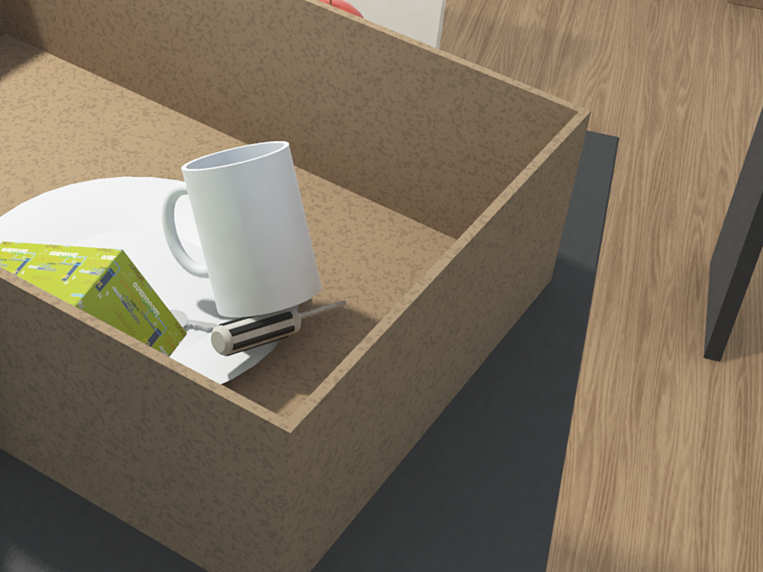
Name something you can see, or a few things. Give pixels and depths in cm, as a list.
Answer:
- screwdriver (261,329): 99.4 cm

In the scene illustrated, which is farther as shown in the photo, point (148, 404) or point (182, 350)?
point (182, 350)

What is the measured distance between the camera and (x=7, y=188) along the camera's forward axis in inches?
45.43

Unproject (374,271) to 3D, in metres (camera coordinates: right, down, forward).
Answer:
(-0.006, -0.012, 1.120)

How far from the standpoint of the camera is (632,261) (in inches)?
102.34

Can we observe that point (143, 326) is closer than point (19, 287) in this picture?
No

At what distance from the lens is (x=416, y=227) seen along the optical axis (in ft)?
3.829

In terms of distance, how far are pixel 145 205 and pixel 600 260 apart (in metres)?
1.580

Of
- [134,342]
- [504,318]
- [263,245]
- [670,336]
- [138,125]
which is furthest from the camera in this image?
[670,336]

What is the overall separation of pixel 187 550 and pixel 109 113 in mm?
503

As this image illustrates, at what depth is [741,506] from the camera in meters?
2.170

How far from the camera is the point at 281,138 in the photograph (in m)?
1.206

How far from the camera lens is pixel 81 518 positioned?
0.910 meters

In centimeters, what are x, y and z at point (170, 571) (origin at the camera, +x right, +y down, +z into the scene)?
(-13.7, 18.5, 88.5)

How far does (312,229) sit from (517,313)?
0.628 feet

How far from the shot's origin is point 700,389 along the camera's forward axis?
2358mm

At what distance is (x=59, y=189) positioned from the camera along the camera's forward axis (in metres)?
1.134

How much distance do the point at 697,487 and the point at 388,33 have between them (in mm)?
1327
